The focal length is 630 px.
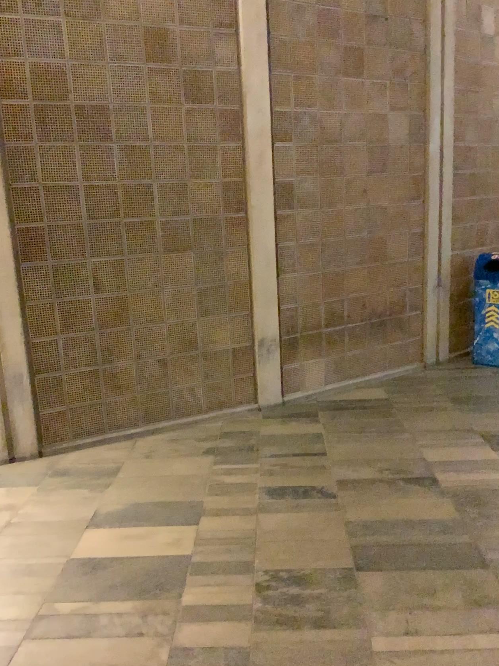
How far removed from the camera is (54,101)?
4.10 meters

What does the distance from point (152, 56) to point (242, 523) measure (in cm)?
310

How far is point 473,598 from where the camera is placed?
259cm

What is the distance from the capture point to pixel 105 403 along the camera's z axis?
459 cm

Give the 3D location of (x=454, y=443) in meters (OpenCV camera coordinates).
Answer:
(1.37, 0.73, 4.21)

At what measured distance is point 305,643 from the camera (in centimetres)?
239

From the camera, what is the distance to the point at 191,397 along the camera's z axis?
4903 mm

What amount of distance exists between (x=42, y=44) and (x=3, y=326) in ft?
5.90

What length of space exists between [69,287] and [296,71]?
93.0 inches

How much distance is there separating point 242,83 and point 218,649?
12.4 feet

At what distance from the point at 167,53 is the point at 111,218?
1192 mm

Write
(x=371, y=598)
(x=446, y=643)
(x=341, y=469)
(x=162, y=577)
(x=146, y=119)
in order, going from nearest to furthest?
(x=446, y=643) < (x=371, y=598) < (x=162, y=577) < (x=341, y=469) < (x=146, y=119)

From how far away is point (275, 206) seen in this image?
4944 millimetres

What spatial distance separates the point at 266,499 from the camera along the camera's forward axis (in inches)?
141

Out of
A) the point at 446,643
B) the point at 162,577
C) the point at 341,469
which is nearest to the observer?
the point at 446,643

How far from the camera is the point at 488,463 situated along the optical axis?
3849 millimetres

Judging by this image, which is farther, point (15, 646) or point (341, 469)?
point (341, 469)

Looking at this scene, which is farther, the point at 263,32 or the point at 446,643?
the point at 263,32

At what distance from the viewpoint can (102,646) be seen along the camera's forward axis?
2438 millimetres

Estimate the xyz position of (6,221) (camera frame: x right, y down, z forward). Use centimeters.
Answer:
(-154, -71, 403)

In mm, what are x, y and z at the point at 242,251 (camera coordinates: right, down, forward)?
(-52, -628, 4882)

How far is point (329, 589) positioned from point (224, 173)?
10.1 feet

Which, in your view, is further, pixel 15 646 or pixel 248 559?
pixel 248 559
